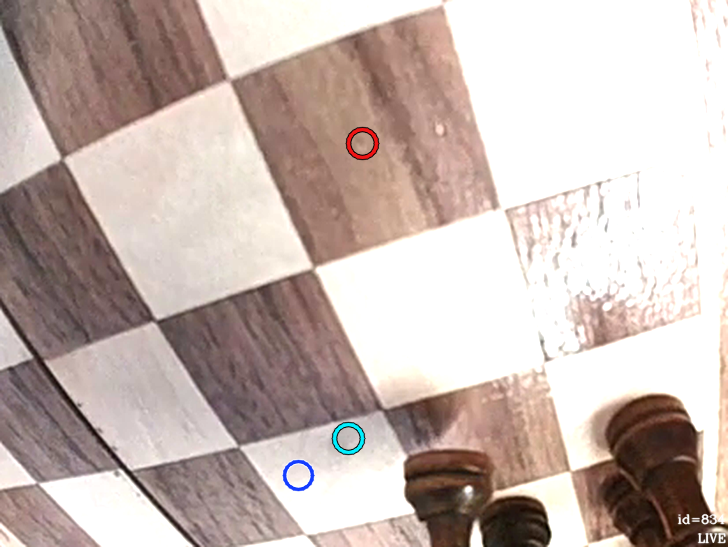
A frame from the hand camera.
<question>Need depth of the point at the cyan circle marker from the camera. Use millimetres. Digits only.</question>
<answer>108</answer>
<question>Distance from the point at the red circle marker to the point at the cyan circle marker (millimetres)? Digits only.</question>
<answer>56</answer>
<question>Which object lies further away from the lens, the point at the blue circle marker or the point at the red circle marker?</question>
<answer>point at the blue circle marker</answer>
